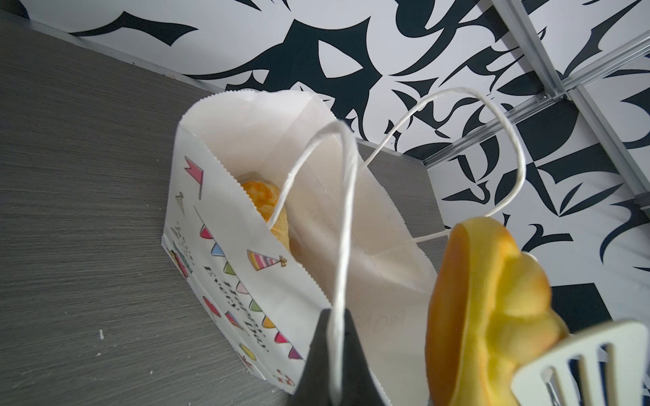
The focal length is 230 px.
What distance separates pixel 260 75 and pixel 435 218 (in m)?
0.684

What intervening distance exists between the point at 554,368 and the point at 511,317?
1.20 inches

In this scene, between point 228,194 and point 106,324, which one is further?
point 106,324

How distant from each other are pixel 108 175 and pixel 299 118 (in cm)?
28.5

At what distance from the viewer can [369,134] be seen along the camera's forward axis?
696 millimetres

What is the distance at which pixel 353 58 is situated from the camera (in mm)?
472

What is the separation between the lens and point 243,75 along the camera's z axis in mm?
458

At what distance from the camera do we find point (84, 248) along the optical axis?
26.9cm

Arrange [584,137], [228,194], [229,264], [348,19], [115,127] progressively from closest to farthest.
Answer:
[228,194], [229,264], [115,127], [348,19], [584,137]

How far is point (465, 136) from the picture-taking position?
820 millimetres

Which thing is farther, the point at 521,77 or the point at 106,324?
the point at 521,77

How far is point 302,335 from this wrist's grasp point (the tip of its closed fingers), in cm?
8.2

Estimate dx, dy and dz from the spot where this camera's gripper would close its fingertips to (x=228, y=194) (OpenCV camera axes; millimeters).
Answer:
(-62, -52, 43)

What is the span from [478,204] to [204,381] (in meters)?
0.844

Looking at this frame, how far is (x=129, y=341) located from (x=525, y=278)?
0.380 meters

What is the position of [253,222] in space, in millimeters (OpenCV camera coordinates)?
(-49, 15, 139)

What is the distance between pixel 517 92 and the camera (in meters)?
0.658

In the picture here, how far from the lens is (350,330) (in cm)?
8.2

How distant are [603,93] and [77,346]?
1.082 meters

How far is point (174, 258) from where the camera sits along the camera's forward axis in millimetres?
292

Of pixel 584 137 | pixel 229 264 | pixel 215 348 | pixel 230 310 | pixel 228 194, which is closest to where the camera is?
pixel 228 194

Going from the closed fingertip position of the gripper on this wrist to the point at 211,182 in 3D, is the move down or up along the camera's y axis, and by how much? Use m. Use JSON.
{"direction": "up", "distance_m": 0.059}

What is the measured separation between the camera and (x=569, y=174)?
2.041 feet

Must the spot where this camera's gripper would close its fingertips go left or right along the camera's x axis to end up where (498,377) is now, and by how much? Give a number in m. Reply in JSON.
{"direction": "right", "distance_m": 0.078}

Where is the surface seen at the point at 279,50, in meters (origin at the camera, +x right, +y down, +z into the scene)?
(-0.101, -0.254, 0.429)

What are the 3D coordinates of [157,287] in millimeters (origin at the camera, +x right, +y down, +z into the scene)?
(-227, 109, 295)

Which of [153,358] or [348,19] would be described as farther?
[348,19]
